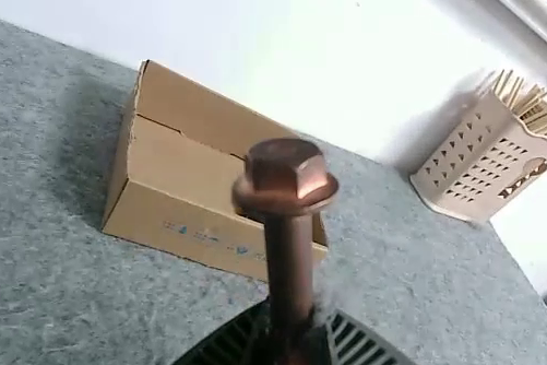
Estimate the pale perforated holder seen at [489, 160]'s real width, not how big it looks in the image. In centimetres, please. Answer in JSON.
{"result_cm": 15.5}
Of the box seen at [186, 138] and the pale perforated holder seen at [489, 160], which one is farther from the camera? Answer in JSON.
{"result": "pale perforated holder"}
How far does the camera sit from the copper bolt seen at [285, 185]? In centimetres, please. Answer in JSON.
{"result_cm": 10.0}
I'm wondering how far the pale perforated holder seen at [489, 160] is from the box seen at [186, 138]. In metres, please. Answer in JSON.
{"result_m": 0.397}
